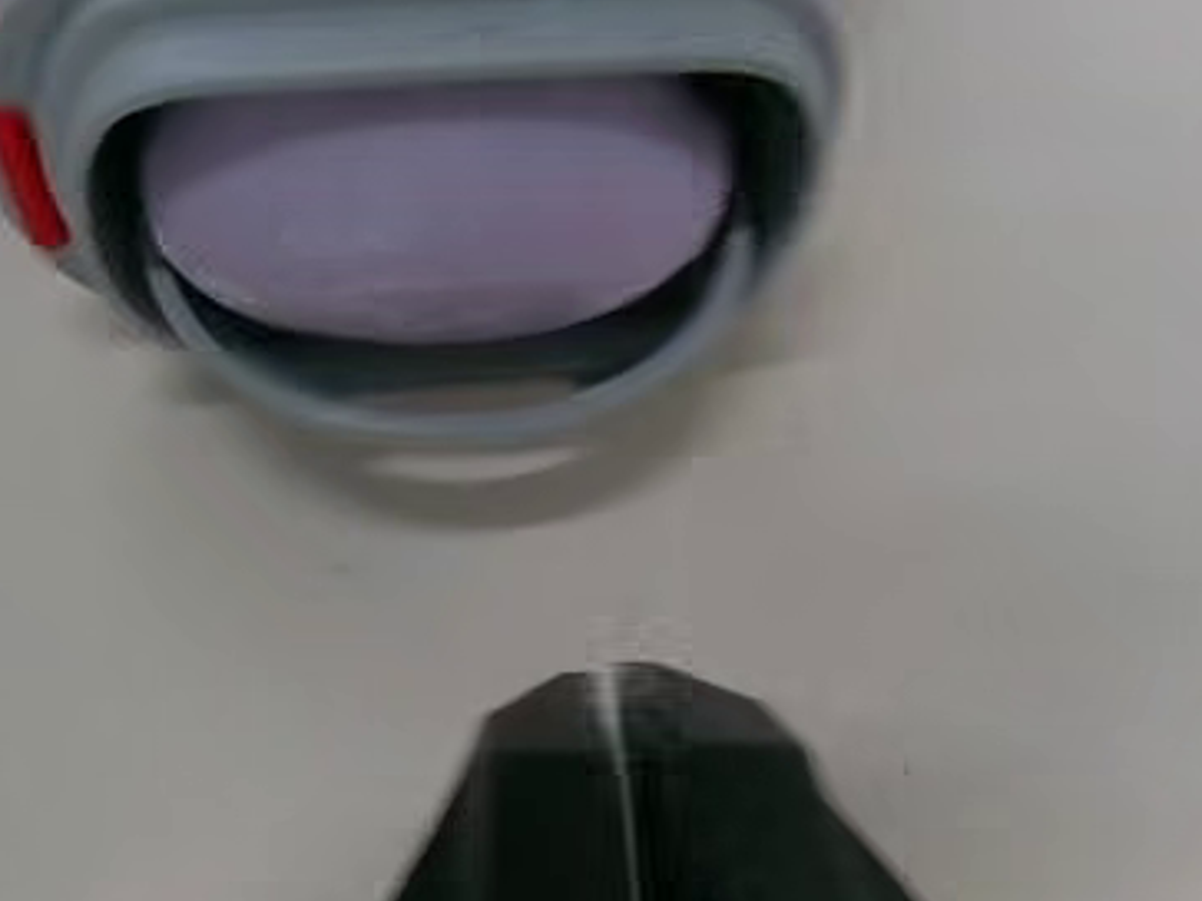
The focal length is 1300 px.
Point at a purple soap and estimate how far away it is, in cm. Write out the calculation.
Position in the image: (425, 216)
Opposite edges: (152, 229), (727, 201)
Size in the image = √((727 - 152)² + (229 - 201)²) = 576 px
Actual size ≈ 4.7 cm
Distance from the camera = focal length × actual size / size in the image = 1300 × 4.7 / 576 = 10.6 cm
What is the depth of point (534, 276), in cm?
10.5
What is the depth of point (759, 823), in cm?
7.1
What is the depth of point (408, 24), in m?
0.09
